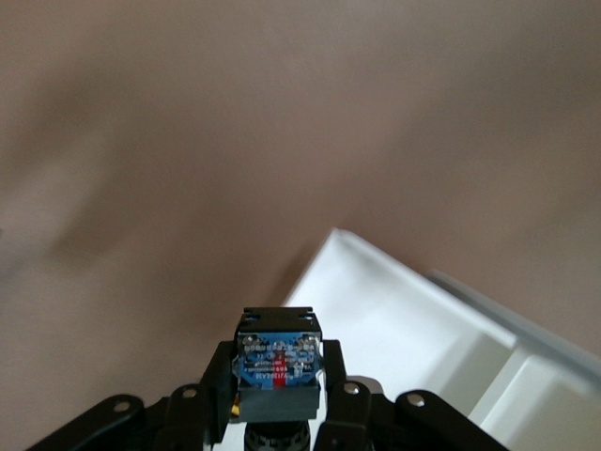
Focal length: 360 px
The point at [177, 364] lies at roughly 365 mm from the camera.
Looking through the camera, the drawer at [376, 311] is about 296 mm away.
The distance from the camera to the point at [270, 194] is 345 mm.
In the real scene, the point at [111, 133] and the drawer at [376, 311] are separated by 273 mm, point to point.
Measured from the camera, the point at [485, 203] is 377 mm away.
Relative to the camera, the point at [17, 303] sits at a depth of 333 mm.
